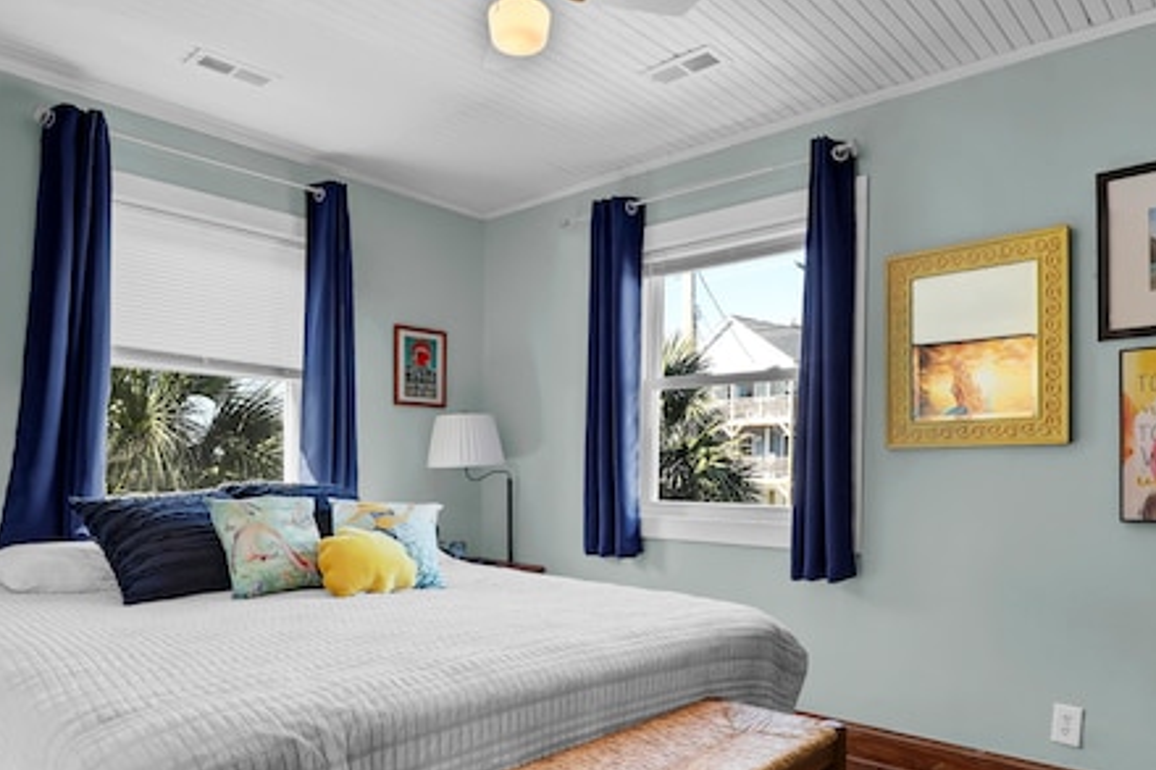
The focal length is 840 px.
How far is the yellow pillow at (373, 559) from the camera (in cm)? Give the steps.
Endpoints: (317, 563), (415, 563)
Actual size ≈ 32.3 cm
Apparent size = 415 - 317 = 98 px
Distance = focal length * actual size / apparent size = 840 * 32.3 / 98 = 276.9 cm
